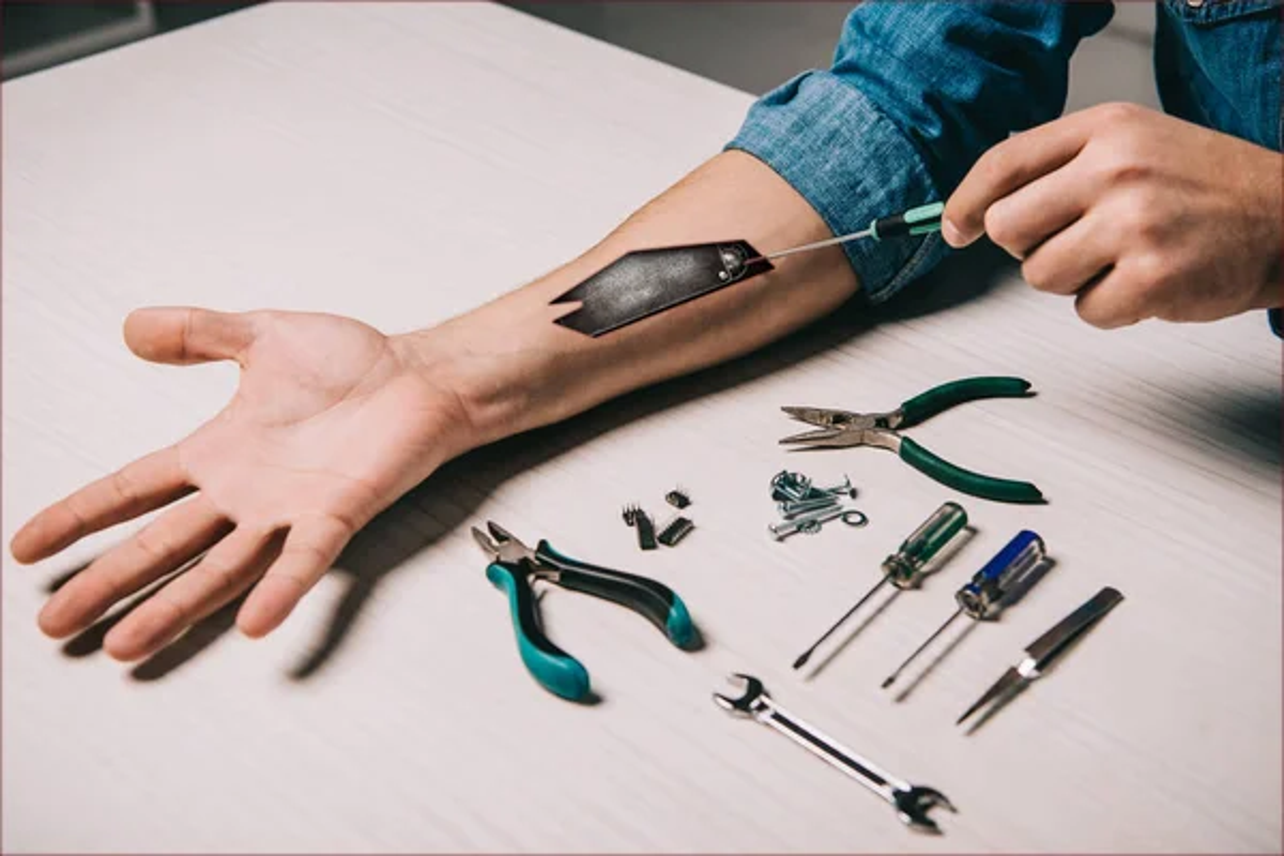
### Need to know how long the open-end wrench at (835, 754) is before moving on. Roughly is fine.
99mm.

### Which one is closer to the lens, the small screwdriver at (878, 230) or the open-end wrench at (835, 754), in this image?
The open-end wrench.

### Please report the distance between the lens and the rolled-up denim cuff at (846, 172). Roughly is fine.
927mm.

